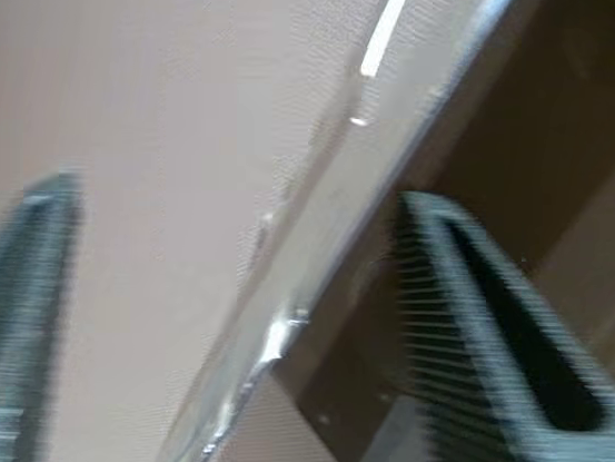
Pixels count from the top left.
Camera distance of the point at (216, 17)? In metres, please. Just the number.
0.248

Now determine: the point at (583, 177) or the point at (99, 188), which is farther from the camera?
point at (99, 188)

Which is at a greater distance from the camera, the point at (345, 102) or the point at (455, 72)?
point at (345, 102)

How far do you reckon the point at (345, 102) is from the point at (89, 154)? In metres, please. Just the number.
0.159

